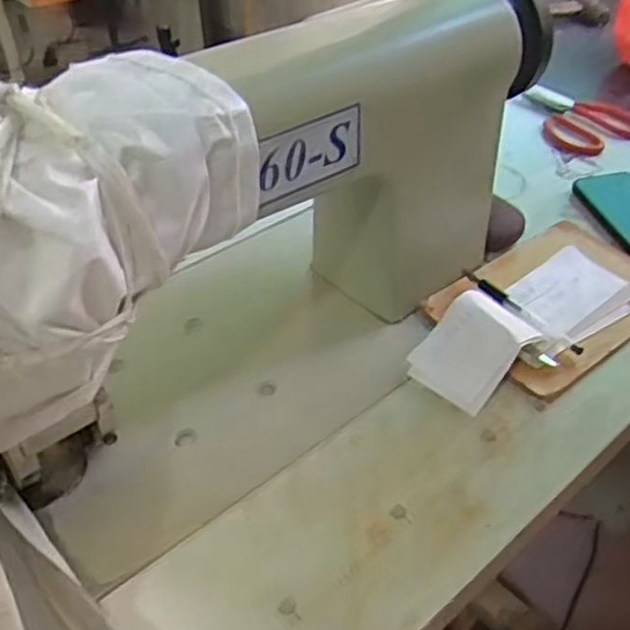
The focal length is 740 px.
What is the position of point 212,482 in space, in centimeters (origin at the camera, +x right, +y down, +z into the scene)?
(-7.1, 11.8, 52.3)

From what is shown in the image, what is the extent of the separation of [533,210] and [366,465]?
38.1 centimetres

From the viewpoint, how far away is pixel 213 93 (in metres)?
0.43

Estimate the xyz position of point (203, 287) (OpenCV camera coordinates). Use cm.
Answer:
(-10.0, -2.4, 69.3)

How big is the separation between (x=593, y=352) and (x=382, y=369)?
17.8 centimetres

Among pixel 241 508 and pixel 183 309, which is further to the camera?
pixel 183 309

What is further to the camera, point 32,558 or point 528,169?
point 528,169

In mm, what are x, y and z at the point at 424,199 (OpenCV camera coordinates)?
(103, -107, 695)

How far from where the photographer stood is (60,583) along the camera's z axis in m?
0.45

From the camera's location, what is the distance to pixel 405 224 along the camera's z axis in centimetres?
71.7

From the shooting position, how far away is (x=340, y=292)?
665mm

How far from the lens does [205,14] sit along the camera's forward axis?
94.92 inches

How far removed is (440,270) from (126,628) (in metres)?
0.43

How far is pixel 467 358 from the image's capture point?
0.56 meters

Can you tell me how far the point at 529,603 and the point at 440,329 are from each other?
0.78 meters

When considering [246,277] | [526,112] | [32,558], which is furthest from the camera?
[526,112]

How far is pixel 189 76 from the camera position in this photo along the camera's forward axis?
440 millimetres

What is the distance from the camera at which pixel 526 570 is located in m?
1.21

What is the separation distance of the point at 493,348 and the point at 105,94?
0.32m

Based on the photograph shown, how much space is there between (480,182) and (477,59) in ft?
0.34

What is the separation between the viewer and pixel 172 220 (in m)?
0.43

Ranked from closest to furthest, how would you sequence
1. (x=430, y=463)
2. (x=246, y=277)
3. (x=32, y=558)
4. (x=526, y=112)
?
(x=32, y=558)
(x=430, y=463)
(x=246, y=277)
(x=526, y=112)

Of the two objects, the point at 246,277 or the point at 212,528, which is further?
the point at 246,277
